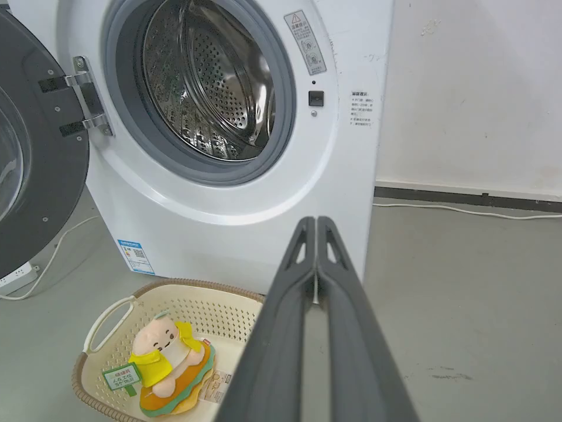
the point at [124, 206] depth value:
0.660 metres
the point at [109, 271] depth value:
0.872 metres
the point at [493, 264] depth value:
0.731 metres
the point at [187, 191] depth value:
0.603 metres
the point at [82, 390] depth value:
0.434 metres
